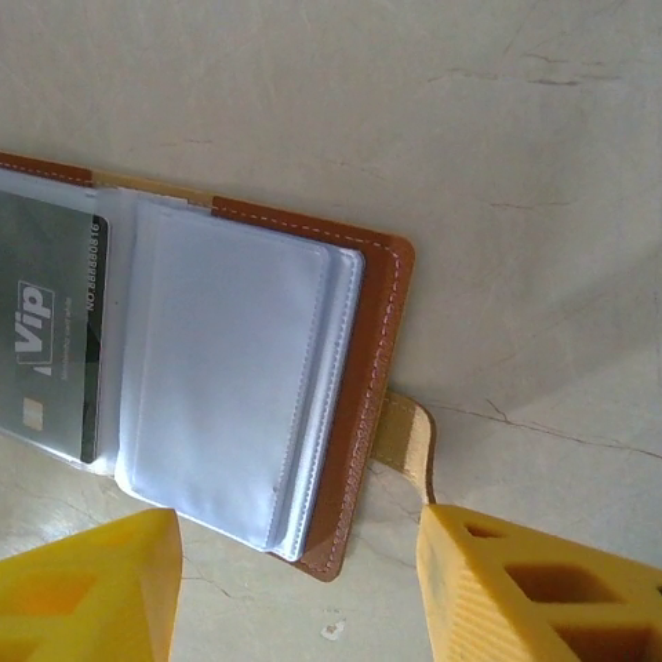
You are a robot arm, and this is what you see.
How far from the tips of my gripper is the grey Vip card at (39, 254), in mm? Answer: 126 mm
